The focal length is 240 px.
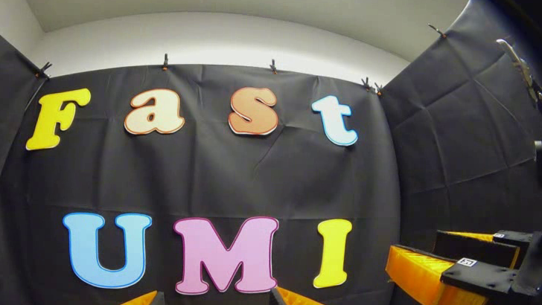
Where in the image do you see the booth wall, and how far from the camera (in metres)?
(212,179), 0.742 metres

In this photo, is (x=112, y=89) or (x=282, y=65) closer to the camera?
(x=112, y=89)

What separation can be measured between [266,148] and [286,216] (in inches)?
11.09

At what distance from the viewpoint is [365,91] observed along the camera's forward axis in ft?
3.917

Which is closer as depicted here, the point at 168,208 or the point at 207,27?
the point at 168,208

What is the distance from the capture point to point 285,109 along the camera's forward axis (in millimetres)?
952

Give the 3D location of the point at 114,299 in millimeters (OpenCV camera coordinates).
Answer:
(-476, 527, 483)

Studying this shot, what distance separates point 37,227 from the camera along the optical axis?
0.464 metres

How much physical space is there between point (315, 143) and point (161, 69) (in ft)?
2.344

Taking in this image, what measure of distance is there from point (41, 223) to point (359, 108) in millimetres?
1459

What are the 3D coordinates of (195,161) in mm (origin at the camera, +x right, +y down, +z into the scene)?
(-247, 32, 744)

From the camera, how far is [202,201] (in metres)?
0.704

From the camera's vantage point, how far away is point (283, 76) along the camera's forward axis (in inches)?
40.77

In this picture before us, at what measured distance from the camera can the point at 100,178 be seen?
0.615 metres

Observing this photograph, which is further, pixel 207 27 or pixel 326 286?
pixel 207 27

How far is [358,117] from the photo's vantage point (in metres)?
1.081

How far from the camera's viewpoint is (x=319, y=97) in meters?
1.046

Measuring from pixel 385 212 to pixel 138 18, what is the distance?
2036 mm
